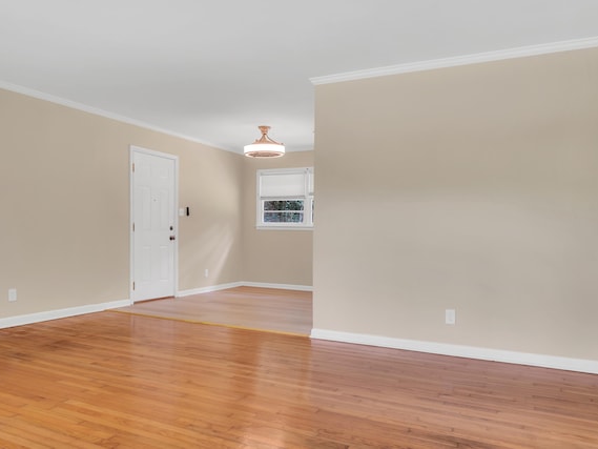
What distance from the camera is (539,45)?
3.53m

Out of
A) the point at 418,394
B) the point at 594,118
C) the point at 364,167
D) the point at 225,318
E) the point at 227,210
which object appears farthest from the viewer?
the point at 227,210

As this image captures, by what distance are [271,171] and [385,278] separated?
451cm

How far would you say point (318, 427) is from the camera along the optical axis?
92.8 inches

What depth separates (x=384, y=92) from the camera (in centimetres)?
410

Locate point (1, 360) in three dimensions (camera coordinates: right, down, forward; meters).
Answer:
(-2.32, 1.06, 3.41)

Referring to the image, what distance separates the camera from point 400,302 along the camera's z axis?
3980 millimetres

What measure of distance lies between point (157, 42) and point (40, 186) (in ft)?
7.92

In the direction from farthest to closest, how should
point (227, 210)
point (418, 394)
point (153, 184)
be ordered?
point (227, 210), point (153, 184), point (418, 394)

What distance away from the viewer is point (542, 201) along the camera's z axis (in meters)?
3.58

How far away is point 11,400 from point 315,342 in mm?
2425

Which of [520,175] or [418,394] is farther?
[520,175]

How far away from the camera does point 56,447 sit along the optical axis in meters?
2.09

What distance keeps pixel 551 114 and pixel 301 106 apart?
2.62m

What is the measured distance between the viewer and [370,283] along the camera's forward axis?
4.09 m

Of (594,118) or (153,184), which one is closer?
(594,118)

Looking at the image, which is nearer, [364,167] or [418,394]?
[418,394]

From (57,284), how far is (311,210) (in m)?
4.20

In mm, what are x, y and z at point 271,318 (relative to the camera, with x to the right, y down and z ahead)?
(-325, 1105, 5254)

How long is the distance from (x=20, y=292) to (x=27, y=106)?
6.49 feet

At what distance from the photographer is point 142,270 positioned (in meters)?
6.15

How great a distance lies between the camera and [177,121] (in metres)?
5.98

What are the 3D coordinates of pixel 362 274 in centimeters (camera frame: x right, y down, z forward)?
(58, 46, 412)
